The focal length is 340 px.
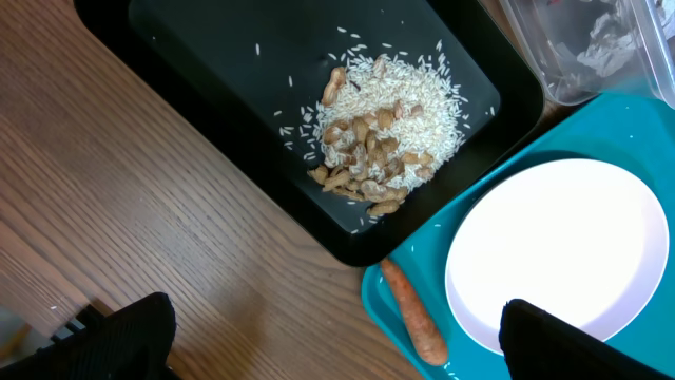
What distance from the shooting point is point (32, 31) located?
246 mm

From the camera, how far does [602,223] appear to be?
0.962ft

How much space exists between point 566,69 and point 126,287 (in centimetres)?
40.6

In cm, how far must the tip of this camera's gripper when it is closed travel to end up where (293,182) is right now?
19.1

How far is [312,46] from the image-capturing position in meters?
0.250

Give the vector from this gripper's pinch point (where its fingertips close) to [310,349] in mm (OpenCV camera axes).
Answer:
(-26, 120, 234)

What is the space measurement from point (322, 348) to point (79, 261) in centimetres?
23.2

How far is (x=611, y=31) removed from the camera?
0.714ft

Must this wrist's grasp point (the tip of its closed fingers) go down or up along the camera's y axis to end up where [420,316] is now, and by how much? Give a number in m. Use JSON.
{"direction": "down", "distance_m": 0.073}

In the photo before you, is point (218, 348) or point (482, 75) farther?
point (218, 348)

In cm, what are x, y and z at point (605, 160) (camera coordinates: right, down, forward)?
(22.1, -2.4, 28.0)

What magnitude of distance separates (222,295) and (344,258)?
125 millimetres

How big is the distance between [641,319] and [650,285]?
0.184 feet

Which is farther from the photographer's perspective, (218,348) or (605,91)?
(218,348)

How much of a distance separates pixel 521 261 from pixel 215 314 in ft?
0.922

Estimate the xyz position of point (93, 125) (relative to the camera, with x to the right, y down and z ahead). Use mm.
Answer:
(-192, -51, 265)

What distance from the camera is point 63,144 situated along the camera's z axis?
268mm

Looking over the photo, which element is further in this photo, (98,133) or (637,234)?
(637,234)

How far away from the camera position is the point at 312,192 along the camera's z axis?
0.282 metres

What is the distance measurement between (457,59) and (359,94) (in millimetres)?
78

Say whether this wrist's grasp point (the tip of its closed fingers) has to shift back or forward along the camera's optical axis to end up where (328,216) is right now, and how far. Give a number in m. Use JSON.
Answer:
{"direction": "forward", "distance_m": 0.194}

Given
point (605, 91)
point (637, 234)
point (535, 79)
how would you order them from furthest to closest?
point (637, 234) > point (605, 91) > point (535, 79)

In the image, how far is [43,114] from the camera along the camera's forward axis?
0.860 ft

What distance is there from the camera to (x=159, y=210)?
28.6 cm

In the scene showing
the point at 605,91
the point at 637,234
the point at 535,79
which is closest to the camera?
the point at 535,79

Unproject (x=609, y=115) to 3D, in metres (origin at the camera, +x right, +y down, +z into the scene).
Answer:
(0.215, -0.060, 0.270)

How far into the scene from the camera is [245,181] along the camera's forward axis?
281 mm
